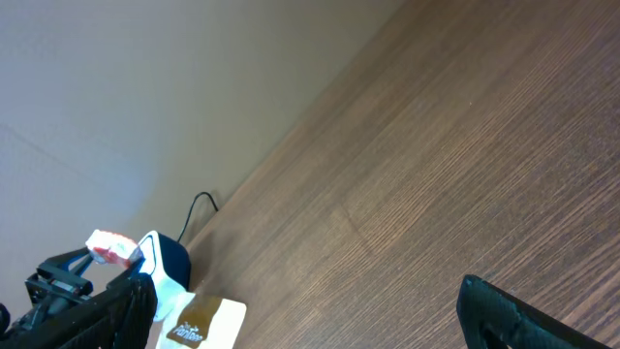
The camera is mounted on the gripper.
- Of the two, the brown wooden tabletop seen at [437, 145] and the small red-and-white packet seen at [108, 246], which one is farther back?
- The small red-and-white packet.
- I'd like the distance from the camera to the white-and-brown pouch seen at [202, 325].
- 38.8 centimeters.
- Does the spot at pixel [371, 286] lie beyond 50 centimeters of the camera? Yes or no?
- No.
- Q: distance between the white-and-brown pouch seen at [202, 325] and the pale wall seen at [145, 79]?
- 39.9 centimeters.
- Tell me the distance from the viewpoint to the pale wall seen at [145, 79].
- 52.5 centimeters.
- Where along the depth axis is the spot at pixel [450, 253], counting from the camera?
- 23.5 centimeters.
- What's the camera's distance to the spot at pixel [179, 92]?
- 54.6 centimeters.
